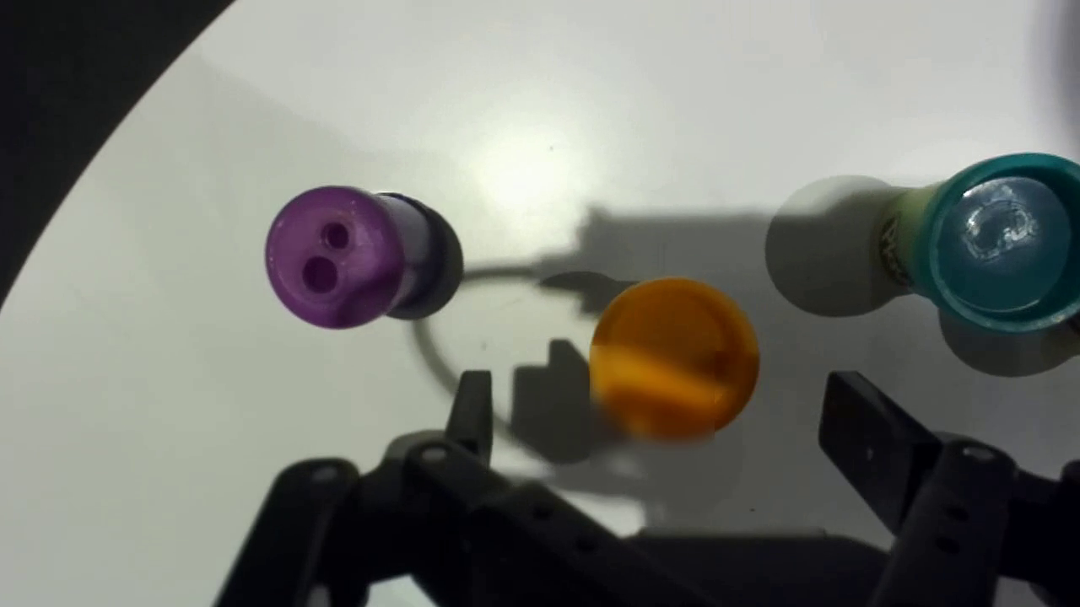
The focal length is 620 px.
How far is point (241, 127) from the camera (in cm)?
25.0
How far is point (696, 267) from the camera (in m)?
0.239
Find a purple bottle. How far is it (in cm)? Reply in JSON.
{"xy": [337, 258], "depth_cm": 19.1}
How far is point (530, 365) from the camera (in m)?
0.252
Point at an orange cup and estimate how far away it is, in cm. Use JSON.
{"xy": [675, 336], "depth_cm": 18.9}
